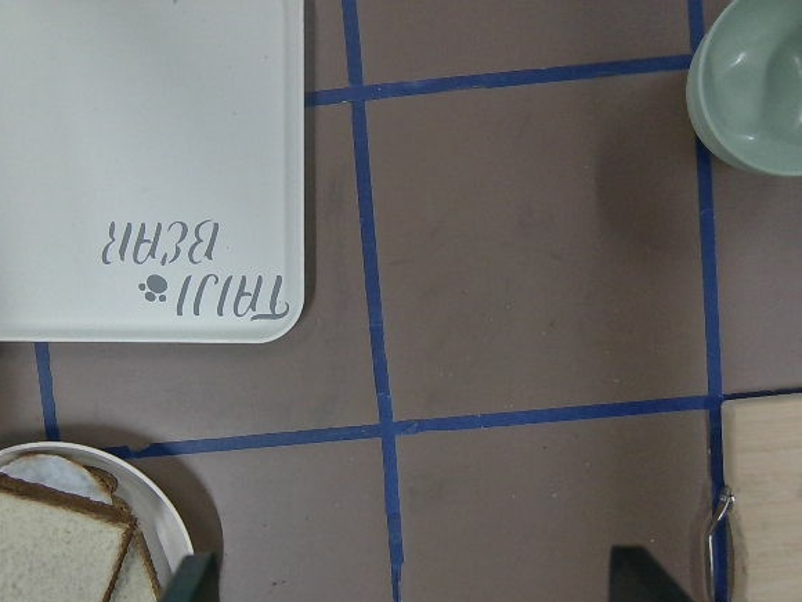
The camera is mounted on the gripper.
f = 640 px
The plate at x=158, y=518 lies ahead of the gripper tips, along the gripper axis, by 30.6 cm.
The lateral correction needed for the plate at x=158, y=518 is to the left.
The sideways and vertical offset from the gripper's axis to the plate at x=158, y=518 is 16.4 cm left and 11.5 cm down.
